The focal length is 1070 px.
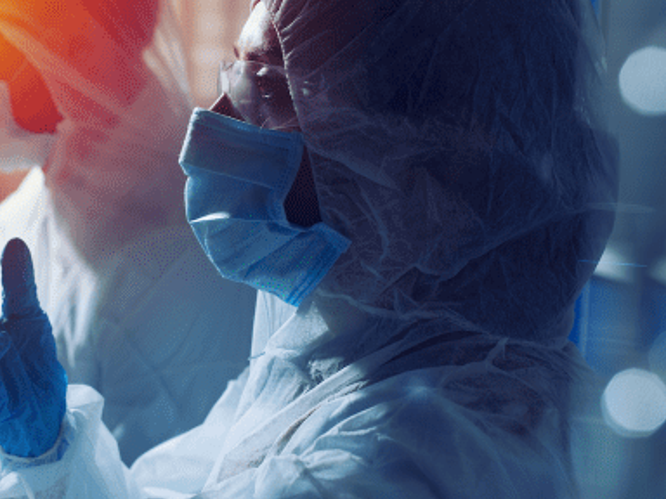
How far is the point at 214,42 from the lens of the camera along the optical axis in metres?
2.71

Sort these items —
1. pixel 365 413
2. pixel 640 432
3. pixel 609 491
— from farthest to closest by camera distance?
pixel 640 432
pixel 609 491
pixel 365 413

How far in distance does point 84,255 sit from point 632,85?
1457mm

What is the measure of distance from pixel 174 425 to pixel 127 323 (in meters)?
0.16

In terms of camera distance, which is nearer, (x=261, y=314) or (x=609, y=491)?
(x=261, y=314)

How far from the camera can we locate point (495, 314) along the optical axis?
0.89 metres

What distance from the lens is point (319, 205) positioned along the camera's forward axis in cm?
90

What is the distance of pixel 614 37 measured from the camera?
2404 mm

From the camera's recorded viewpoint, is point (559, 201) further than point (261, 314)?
No

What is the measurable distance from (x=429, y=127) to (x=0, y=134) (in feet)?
3.14

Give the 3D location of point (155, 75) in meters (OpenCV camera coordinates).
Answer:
(-0.27, -0.26, 1.59)

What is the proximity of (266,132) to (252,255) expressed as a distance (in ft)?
0.35

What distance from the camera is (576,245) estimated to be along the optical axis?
90 centimetres

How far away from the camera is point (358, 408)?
81 cm

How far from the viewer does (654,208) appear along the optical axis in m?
2.52

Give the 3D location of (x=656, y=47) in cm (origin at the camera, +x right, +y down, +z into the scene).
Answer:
(69, -44, 246)

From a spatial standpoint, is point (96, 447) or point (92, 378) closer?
point (96, 447)

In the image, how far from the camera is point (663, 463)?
89.9 inches

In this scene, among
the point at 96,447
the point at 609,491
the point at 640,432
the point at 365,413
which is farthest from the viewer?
the point at 640,432

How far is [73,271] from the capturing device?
155 centimetres

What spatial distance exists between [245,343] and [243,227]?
1.93 ft

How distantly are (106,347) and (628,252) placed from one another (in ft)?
4.80

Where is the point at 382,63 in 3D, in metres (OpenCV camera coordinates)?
(0.04, -0.14, 0.83)
